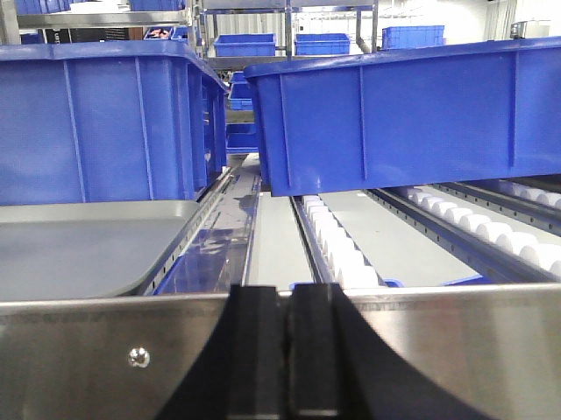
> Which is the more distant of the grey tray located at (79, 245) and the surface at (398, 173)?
The surface at (398, 173)
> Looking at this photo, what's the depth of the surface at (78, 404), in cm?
18.6 centimeters
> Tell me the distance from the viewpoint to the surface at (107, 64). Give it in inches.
16.1 inches
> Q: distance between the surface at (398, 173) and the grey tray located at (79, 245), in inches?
15.5 inches
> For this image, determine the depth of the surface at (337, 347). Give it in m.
0.086 meters
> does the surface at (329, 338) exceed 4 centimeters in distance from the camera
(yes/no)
Yes
